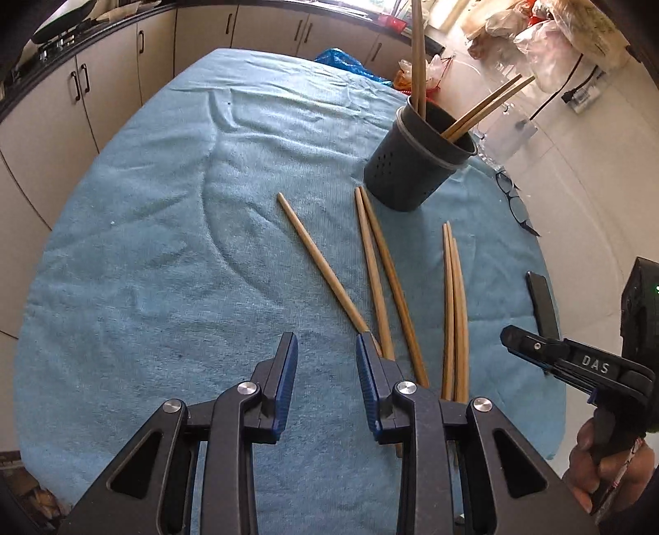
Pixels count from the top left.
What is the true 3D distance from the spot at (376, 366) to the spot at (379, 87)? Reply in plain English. In the real scene, the spot at (376, 366) and the spot at (379, 87) are separated by 53.6 cm, point to point.
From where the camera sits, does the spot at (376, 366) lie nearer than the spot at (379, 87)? Yes.
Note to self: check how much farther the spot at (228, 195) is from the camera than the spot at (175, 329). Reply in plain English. The offset in depth of the spot at (228, 195) relative to the spot at (175, 329) is 5.4 cm.
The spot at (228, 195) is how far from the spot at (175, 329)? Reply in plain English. The distance from the spot at (175, 329) to the spot at (228, 195) is 11.7 cm.
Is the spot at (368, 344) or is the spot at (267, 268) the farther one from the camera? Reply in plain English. Out of the spot at (368, 344) and the spot at (267, 268), the one further from the camera is the spot at (267, 268).
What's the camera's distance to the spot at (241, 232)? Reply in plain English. The camera sees the spot at (241, 232) at a depth of 18.6 cm.
